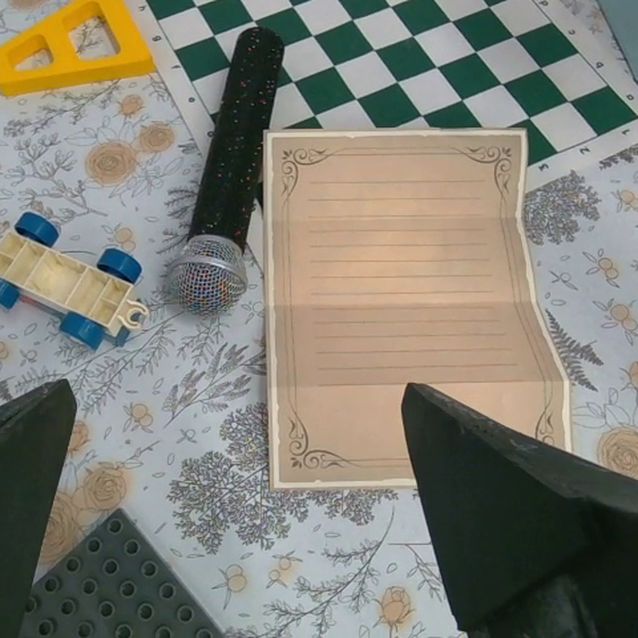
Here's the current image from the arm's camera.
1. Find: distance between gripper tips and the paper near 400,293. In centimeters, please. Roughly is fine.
27 cm, roughly.
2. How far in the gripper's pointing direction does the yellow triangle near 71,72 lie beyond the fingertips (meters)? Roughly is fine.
0.37 m forward.
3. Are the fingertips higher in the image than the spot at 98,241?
No.
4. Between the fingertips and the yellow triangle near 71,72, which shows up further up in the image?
In the image, the yellow triangle near 71,72 appears further up.
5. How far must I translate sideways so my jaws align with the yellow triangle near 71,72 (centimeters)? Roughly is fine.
About 13 cm left.
